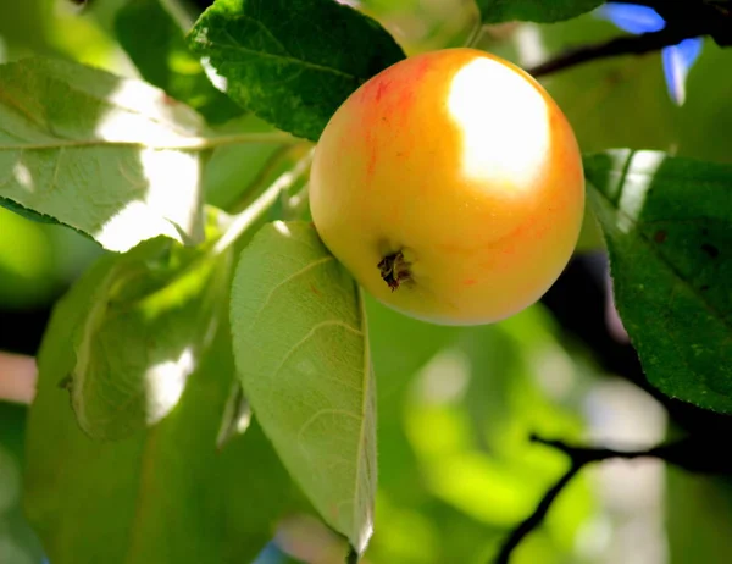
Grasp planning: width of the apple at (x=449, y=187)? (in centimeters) Approx. 5.9 centimeters
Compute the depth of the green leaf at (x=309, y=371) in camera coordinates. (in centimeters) Approx. 29.2 centimeters
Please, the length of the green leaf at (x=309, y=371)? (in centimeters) Approx. 7.3 centimeters
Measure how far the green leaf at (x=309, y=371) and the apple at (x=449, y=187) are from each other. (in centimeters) Approx. 5.0 centimeters
